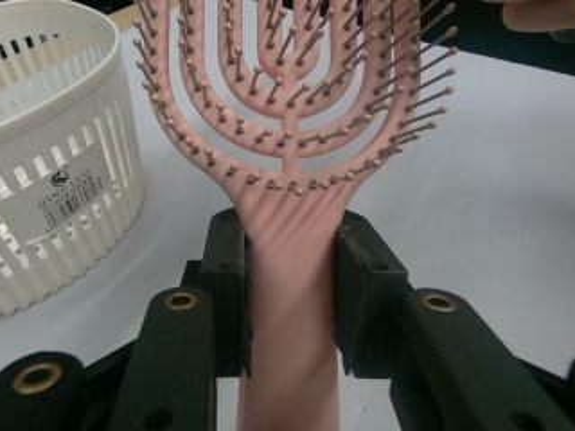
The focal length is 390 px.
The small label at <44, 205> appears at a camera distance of 0.16 m.
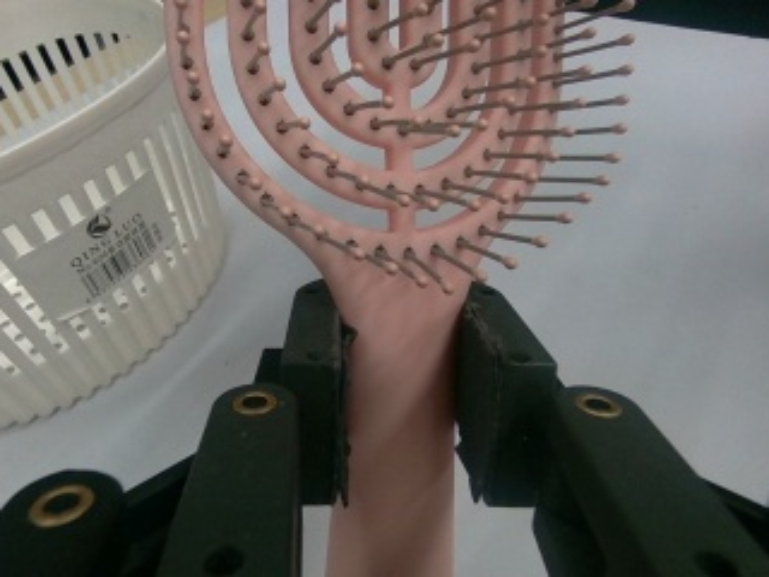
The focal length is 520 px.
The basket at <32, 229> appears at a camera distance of 0.14 m.
